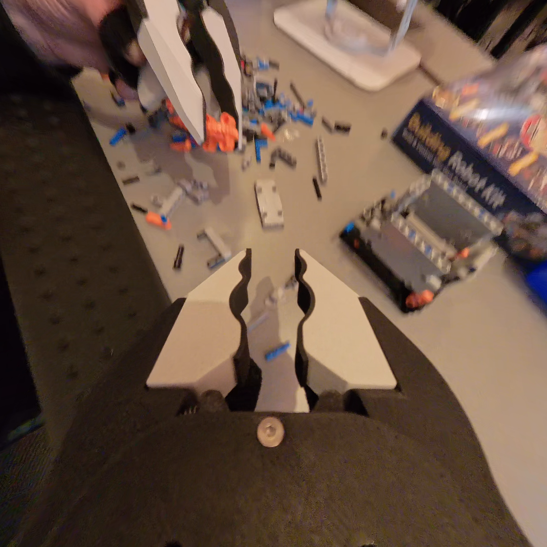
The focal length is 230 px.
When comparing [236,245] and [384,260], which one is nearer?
[384,260]

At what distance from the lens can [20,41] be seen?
0.201 m

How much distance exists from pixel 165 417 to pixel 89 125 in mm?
325

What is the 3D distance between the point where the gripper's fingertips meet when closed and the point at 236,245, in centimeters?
8.7

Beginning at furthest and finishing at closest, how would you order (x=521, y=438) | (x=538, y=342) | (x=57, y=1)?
(x=538, y=342), (x=521, y=438), (x=57, y=1)

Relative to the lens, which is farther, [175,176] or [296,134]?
[296,134]

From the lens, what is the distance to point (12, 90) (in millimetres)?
242

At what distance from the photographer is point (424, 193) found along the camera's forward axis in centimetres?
20.9

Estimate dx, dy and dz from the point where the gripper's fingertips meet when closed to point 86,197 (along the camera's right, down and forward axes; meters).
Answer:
(-0.167, -0.053, 0.052)

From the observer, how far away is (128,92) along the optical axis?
0.197 m

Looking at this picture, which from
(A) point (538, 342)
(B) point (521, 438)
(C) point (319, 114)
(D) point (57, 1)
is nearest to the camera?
(D) point (57, 1)

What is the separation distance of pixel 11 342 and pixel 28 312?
0.049 meters

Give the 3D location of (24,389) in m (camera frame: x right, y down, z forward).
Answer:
(-0.226, 0.105, 0.208)

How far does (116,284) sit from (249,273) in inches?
4.90

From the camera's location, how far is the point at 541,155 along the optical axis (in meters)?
0.246

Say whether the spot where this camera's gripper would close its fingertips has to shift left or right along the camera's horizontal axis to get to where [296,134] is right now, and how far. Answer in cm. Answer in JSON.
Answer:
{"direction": "right", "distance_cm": 2.9}

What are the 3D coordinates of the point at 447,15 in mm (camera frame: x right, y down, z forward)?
(1152, -1711, 1520)

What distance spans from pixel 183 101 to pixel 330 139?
21.4cm

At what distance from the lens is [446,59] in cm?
41.1

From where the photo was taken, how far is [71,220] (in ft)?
0.642

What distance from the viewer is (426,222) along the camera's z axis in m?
0.222

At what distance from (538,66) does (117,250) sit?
0.580 metres

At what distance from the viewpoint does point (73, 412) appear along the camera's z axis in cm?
15.1

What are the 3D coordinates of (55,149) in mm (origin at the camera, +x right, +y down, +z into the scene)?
(-206, -117, 218)

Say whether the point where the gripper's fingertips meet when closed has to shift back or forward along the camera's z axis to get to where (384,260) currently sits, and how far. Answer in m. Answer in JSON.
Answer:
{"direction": "forward", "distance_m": 0.051}
